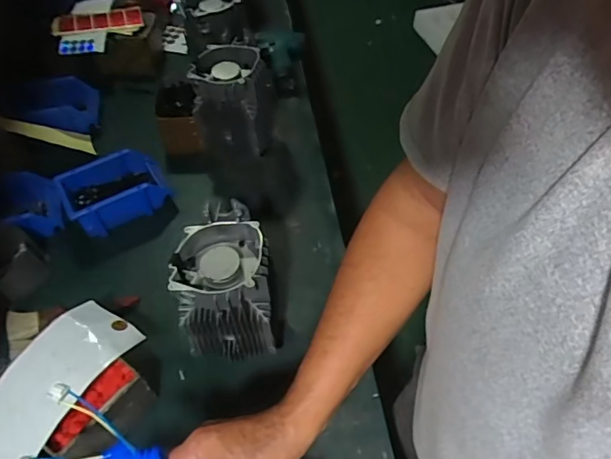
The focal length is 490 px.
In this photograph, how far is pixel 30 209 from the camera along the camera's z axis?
957 millimetres

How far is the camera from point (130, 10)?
1.225 m

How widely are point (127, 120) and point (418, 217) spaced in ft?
3.063

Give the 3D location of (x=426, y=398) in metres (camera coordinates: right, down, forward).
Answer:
(0.091, 0.126, 0.365)

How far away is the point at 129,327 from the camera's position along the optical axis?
27.38 inches

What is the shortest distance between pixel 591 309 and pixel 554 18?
120 mm

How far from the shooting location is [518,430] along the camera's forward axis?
261 millimetres

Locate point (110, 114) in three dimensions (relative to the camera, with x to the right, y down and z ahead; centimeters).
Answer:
(-45.1, -26.5, 112.3)

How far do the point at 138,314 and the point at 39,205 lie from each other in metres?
0.349

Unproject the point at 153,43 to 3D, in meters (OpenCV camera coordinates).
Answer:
(-0.391, -0.477, 1.251)

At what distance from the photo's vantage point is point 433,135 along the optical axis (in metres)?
0.335

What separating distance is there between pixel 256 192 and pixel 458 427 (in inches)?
27.91

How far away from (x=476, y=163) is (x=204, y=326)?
460 millimetres

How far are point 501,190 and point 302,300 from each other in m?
0.585

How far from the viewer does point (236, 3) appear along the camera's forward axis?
3.416 ft

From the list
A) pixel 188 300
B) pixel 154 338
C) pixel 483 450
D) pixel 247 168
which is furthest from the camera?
pixel 247 168

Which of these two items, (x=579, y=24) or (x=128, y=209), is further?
(x=128, y=209)

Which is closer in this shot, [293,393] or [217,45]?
[293,393]

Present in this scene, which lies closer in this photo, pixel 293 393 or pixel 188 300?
pixel 293 393

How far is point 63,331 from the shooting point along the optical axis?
26.21 inches

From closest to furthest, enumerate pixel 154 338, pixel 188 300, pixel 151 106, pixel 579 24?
pixel 579 24 < pixel 188 300 < pixel 154 338 < pixel 151 106

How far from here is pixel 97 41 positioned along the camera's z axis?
116.5cm

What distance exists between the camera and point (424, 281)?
427 millimetres
